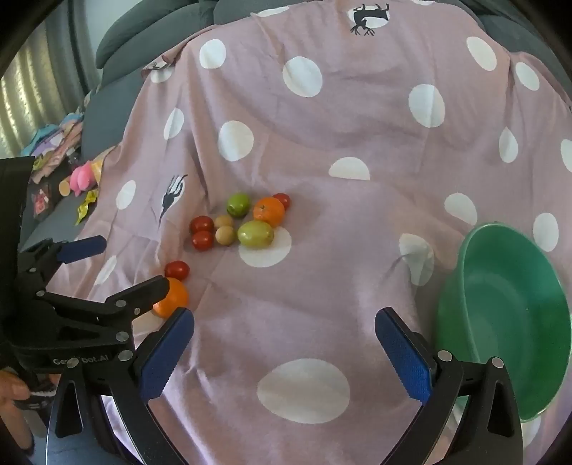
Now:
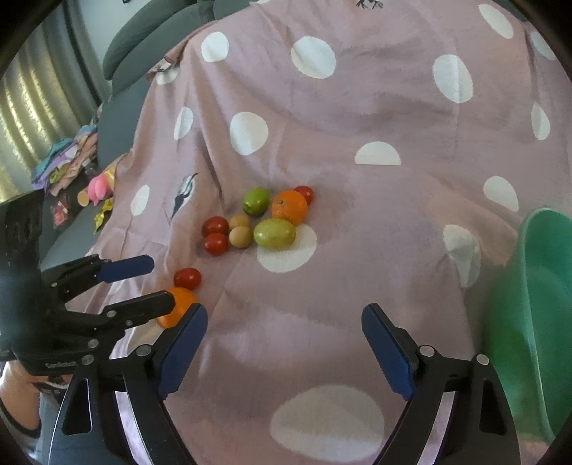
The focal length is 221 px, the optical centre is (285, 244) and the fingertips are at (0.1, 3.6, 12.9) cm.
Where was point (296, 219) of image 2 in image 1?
[275, 222]
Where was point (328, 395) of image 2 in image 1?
[302, 367]
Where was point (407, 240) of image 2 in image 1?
[368, 245]
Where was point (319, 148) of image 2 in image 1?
[298, 160]
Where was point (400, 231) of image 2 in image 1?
[364, 237]
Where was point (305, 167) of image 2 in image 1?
[284, 177]
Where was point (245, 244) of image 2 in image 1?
[229, 242]
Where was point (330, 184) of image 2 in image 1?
[305, 194]
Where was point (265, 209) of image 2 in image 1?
[246, 212]
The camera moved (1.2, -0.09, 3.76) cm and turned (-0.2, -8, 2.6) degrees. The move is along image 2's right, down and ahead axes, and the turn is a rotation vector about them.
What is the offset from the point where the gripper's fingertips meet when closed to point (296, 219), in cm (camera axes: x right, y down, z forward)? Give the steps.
Same point in image 1: (275, 222)
Lens distortion: small
With the camera's turn undone = (275, 222) rotated by (0.2, 8, -2.6) degrees = (305, 221)
Disparity in x = 305 − 296 = 9 px, too small to triangulate
Depth ≈ 24.3 cm
Right of the camera = (x − centre x) × depth / focal length = (296 − 285) × 24.3 / 221 = 1.2 cm
Down from the camera = (y − centre y) × depth / focal length = (219 − 244) × 24.3 / 221 = -2.7 cm
Offset = (right, down, depth) − fingertips = (1.2, -2.7, 24.3) − (0.1, 3.6, 12.9) = (1.1, -6.3, 11.4) cm
Would the fingertips close on that exact spot? no
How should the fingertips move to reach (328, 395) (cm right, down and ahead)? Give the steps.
Same point in image 1: (302, 367)
Lens distortion: too large to triangulate
Depth ≈ 11.8 cm
Right of the camera ≈ 2.8 cm
Down from the camera ≈ 9.9 cm
Offset = (right, down, depth) − fingertips = (2.8, 9.9, 11.8) − (0.1, 3.6, 12.9) = (2.7, 6.3, -1.1) cm
Would the fingertips close on that exact spot? no
